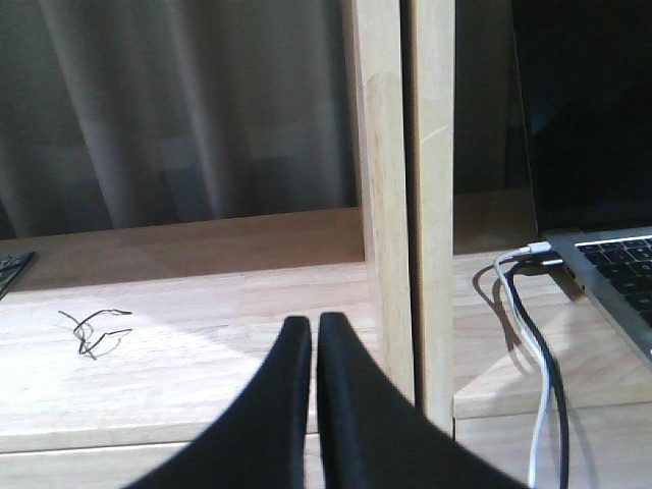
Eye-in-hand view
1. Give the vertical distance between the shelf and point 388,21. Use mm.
~220 mm.
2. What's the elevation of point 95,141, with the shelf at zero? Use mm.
~90 mm.
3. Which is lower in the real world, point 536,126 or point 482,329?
Point 482,329.
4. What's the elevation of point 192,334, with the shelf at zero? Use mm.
~0 mm.
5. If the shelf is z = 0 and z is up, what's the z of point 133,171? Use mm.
~44 mm.
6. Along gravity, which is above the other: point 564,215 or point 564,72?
Point 564,72.
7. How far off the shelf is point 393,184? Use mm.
~145 mm.
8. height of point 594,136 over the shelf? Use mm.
~87 mm.
